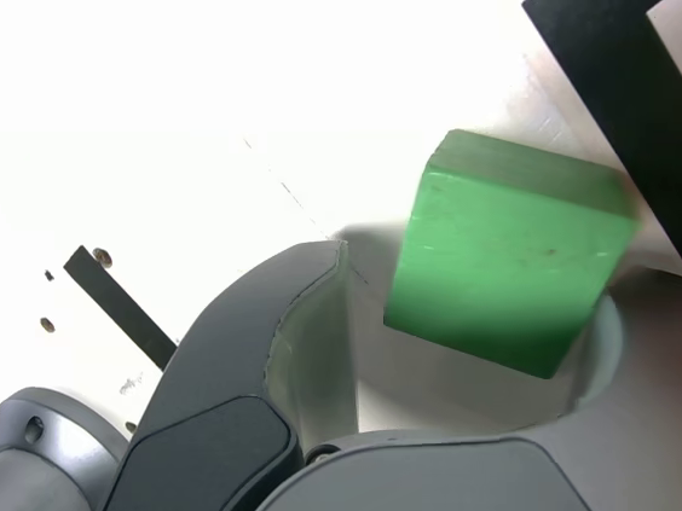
To grasp the green cube at (508, 263), what opening width is needed?
[A] 0.9 cm [B] 8.6 cm [C] 4.1 cm [D] 1.9 cm
C
What's the range from the camera to the strip at (121, 307)?
[A] 11.1 cm [B] 20.2 cm
B
How far is the green cube at (508, 263) from me, looking through this camera?
[A] 3.4 cm [B] 9.6 cm [C] 5.7 cm
B
